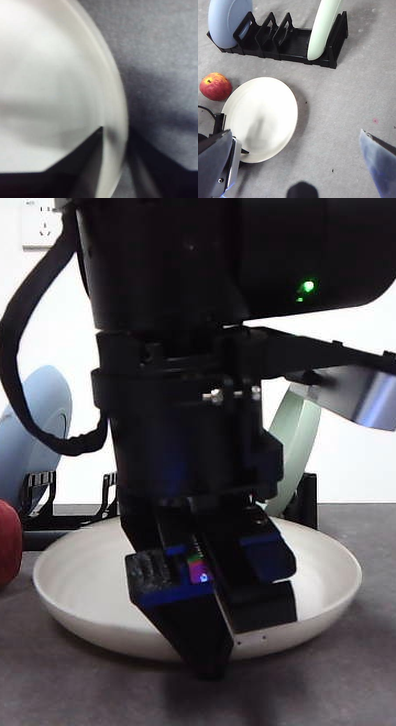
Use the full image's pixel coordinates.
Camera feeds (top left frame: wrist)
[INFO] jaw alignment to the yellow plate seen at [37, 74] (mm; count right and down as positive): [-54, -35]
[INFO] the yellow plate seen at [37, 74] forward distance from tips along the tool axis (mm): 27
